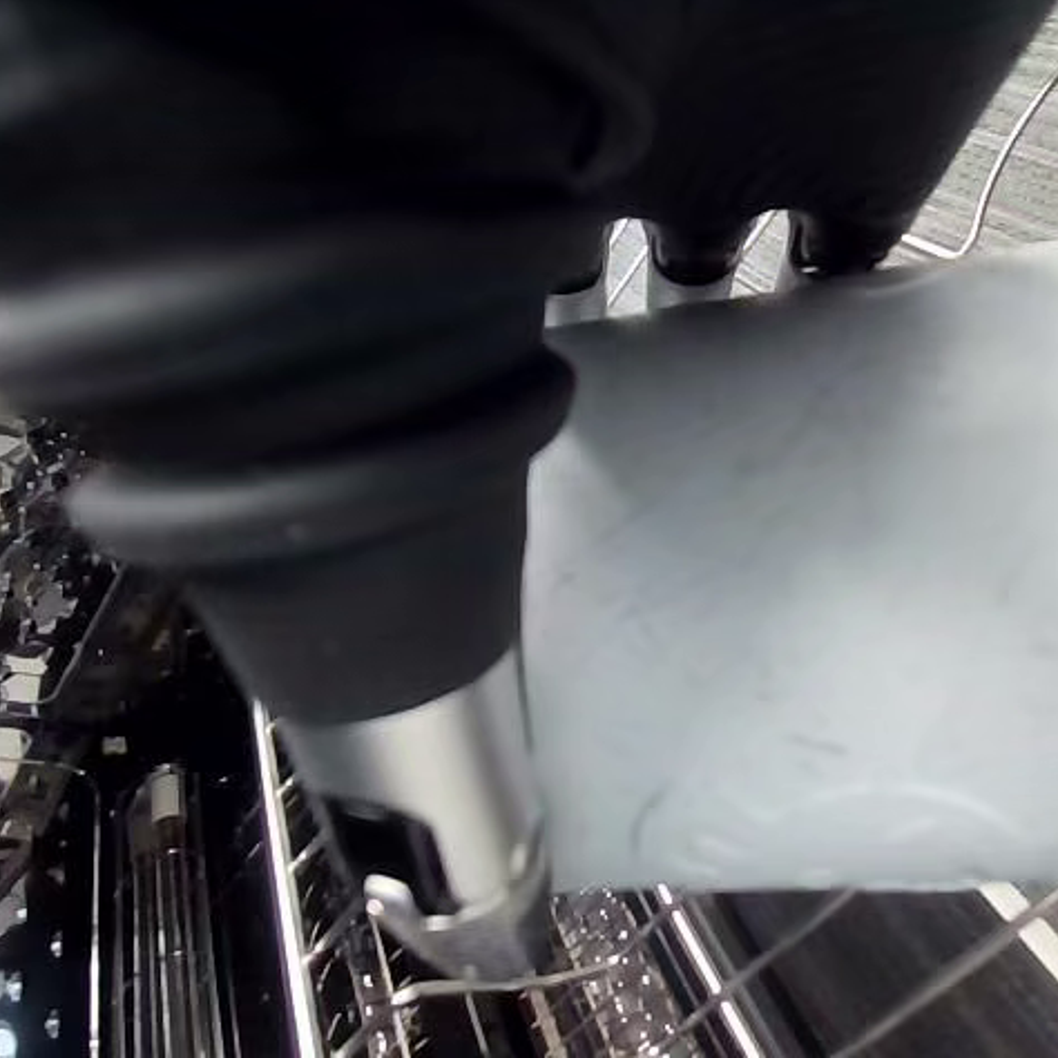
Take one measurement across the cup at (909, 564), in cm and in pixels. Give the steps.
Real span ≈ 7.4 cm
Edge pixels: (909, 273), (909, 889)
Span in pixels = 889 − 273 = 616 px
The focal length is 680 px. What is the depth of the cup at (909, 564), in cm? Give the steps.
Depth = focal length × real span ÷ span in pixels = 680 × 7.4 ÷ 616 = 8.2 cm
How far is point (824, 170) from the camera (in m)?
0.07
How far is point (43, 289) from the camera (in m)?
0.04
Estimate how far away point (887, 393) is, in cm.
7.7
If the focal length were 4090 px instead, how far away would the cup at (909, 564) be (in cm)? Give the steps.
Depth = focal length × real span ÷ span in pixels = 4090 × 7.4 ÷ 616 = 49.1 cm
